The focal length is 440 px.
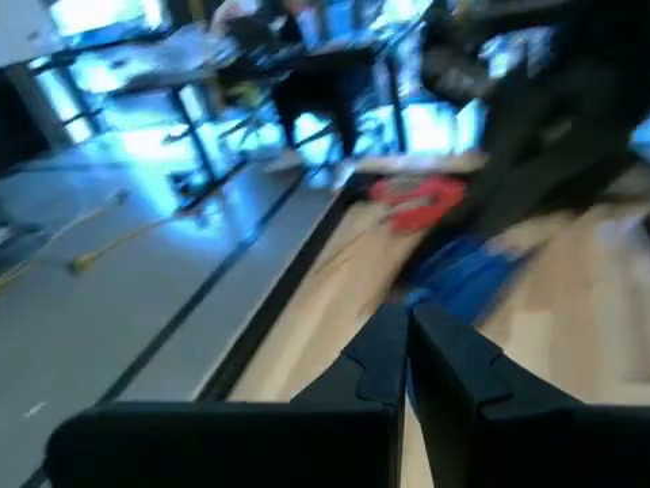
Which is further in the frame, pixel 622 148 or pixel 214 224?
pixel 214 224

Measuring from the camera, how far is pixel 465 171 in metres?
0.746

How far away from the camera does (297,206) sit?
106.46 inches

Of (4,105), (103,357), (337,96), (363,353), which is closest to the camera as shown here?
(363,353)

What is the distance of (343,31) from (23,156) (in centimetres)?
360.1

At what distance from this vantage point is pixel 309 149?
10.751 ft

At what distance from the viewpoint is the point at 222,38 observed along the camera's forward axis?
259.7cm

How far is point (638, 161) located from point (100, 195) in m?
3.893

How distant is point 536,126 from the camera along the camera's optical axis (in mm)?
197

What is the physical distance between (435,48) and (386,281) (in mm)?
364

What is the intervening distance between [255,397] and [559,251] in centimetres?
40.5

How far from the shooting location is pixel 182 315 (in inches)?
80.73

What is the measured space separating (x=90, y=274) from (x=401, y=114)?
1980 millimetres

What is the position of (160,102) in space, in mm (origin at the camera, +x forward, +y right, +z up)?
(4114, -1487, 1286)

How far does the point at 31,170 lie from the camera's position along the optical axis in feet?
14.760

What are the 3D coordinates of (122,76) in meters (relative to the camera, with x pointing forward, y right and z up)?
(2.584, -1.145, 0.951)

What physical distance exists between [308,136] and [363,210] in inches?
105.65

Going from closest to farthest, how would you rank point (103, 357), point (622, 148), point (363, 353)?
point (363, 353) → point (622, 148) → point (103, 357)

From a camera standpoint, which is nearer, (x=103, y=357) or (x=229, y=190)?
(x=103, y=357)

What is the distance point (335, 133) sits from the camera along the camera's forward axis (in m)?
2.901

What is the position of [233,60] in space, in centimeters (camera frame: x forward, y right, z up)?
(231.1, -46.7, 94.7)

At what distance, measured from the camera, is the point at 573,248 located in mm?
529

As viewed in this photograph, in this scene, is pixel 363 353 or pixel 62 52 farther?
pixel 62 52
